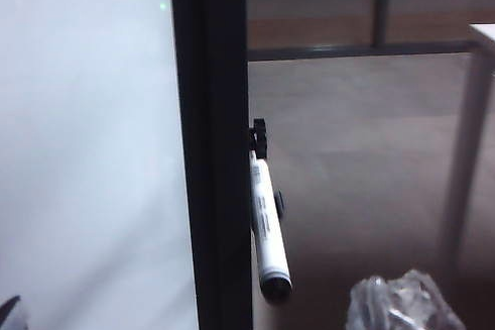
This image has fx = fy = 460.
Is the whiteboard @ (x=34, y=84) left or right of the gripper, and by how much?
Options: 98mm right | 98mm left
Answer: 98mm left
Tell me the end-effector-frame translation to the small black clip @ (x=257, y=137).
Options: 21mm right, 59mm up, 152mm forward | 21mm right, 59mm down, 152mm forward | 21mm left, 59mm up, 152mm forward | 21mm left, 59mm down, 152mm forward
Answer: 21mm right, 59mm down, 152mm forward
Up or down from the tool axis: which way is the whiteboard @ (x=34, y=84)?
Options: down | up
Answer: down
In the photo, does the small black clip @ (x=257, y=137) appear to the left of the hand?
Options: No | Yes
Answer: No
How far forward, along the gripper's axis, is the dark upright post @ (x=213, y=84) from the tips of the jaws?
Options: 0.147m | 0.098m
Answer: 0.147m
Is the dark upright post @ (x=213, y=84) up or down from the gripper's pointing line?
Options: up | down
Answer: down
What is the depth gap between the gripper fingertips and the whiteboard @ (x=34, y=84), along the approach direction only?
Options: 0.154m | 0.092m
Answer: 0.154m
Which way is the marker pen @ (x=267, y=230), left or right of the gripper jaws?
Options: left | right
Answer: right
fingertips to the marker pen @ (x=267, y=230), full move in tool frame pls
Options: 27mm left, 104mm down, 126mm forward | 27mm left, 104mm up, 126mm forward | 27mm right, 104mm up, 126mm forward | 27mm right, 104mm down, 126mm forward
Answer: 27mm right, 104mm down, 126mm forward
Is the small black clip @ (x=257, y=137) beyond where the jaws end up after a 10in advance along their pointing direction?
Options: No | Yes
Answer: No
